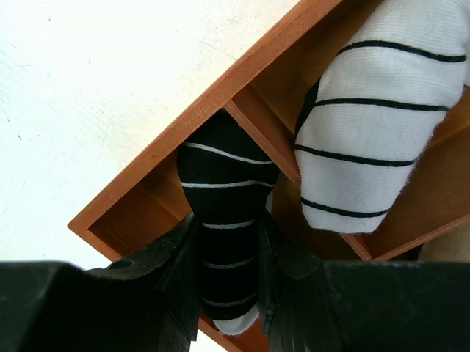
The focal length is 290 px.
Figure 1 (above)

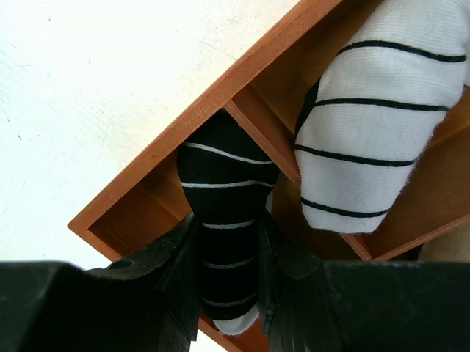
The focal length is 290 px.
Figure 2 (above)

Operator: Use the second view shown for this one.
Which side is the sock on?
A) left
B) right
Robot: B) right
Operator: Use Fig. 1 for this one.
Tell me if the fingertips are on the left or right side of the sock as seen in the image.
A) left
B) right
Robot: A) left
